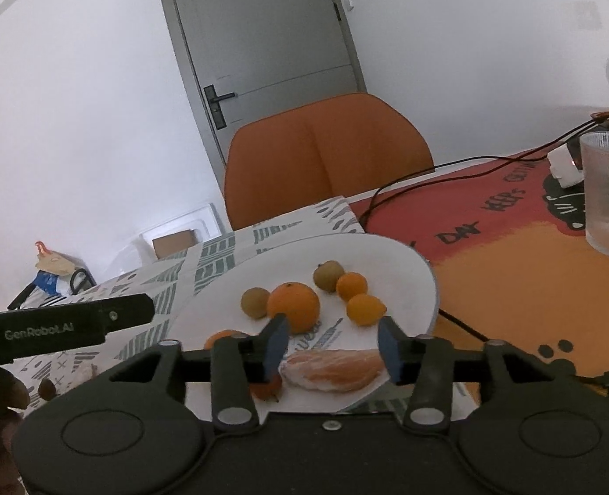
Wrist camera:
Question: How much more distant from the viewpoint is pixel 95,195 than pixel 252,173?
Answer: Approx. 87.4 centimeters

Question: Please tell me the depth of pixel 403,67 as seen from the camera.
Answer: Approx. 110.1 centimeters

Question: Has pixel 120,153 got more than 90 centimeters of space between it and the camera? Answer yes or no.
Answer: Yes

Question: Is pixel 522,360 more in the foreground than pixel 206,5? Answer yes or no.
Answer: Yes

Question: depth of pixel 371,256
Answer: Approx. 26.8 centimeters

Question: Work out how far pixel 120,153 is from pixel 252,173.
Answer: Approx. 125.5 centimeters

